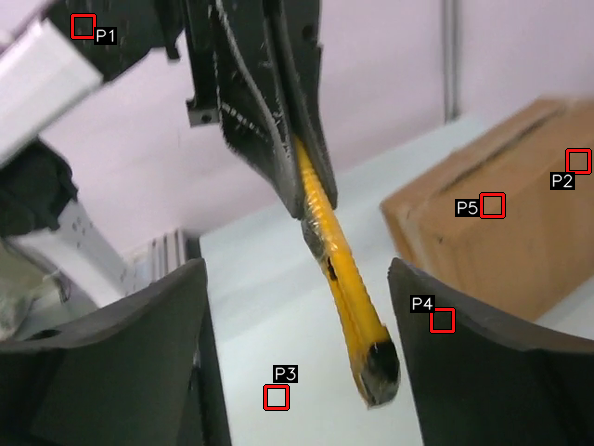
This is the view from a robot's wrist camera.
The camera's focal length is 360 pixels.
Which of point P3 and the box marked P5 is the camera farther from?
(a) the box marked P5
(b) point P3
b

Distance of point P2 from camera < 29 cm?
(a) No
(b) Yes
a

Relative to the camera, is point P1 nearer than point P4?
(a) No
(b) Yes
a

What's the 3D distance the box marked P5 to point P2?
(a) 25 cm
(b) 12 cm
b

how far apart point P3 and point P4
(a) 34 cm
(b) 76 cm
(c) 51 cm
c

